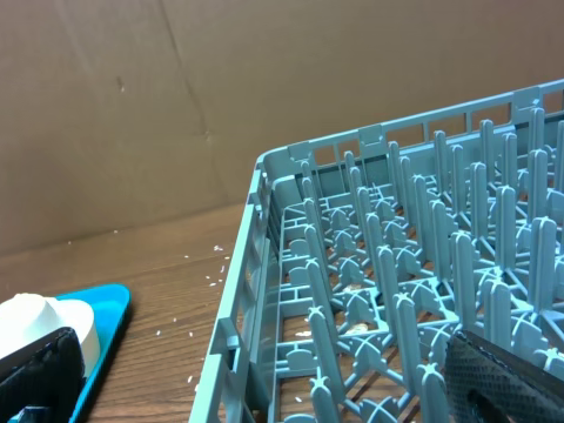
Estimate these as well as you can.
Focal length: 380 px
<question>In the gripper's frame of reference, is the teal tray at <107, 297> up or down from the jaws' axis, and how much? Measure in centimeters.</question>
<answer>22.5 centimetres down</answer>
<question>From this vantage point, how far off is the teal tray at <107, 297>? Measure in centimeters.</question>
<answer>47.4 centimetres</answer>
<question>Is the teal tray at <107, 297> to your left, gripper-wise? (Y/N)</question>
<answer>Y</answer>
